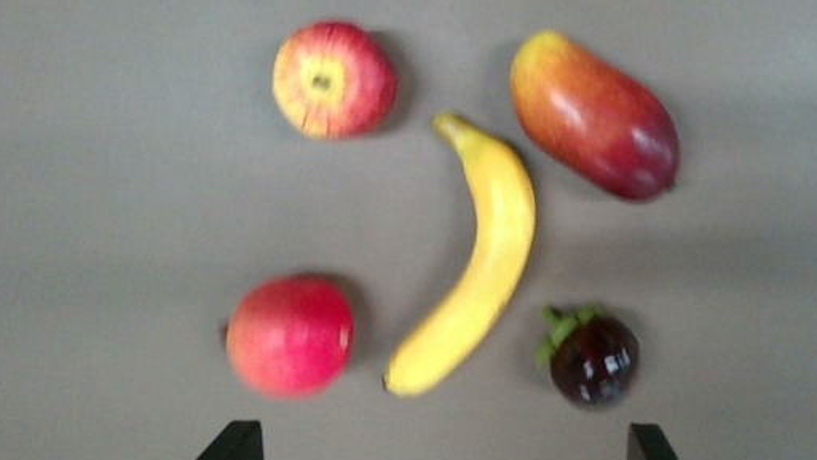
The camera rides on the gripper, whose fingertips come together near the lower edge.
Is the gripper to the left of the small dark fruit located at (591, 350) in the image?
Yes
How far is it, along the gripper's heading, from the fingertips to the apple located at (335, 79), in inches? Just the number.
7.7
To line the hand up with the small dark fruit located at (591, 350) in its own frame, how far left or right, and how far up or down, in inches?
right 3.0; down 1.4
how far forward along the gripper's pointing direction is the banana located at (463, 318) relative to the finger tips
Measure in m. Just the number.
0.233
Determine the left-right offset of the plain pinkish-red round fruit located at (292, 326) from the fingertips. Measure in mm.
left 106
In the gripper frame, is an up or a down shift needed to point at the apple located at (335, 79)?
up
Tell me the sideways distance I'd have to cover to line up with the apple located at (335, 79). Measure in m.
left 0.073
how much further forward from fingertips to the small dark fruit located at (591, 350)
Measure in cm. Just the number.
21.7
